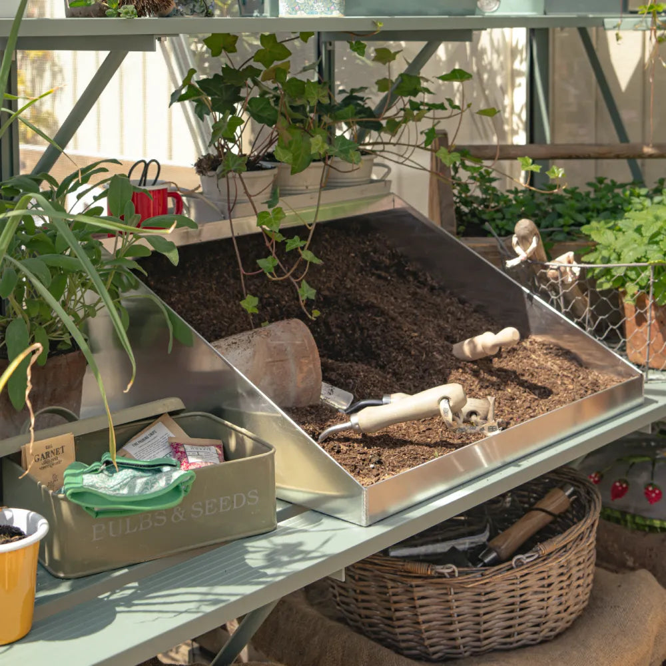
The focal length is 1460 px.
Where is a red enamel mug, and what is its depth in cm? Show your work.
Position in the image: (155, 201)
Edge pixels: (109, 212), (182, 200)
Apparent span = √((182 − 109)² + (212 − 200)²) = 74 px
True span ≈ 11.7 cm
Depth = focal length × true span ÷ apparent span = 1460 × 11.7 ÷ 74 = 230.8 cm
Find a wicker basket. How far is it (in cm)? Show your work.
Position in the image: (482, 593)
Edge pixels: (356, 629), (594, 547)
Apparent span = √((594 − 356)² + (629 − 547)²) = 252 px
True span ≈ 41.5 cm
Depth = focal length × true span ÷ apparent span = 1460 × 41.5 ÷ 252 = 240.4 cm
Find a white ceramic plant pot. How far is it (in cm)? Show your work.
Position in the image: (236, 188)
Edge pixels: (202, 190), (273, 182)
Apparent span = √((273 − 202)² + (190 − 182)²) = 71 px
True span ≈ 12.1 cm
Depth = focal length × true span ÷ apparent span = 1460 × 12.1 ÷ 71 = 248.8 cm
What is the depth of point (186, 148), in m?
2.817
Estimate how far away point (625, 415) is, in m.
2.423
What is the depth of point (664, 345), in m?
2.609
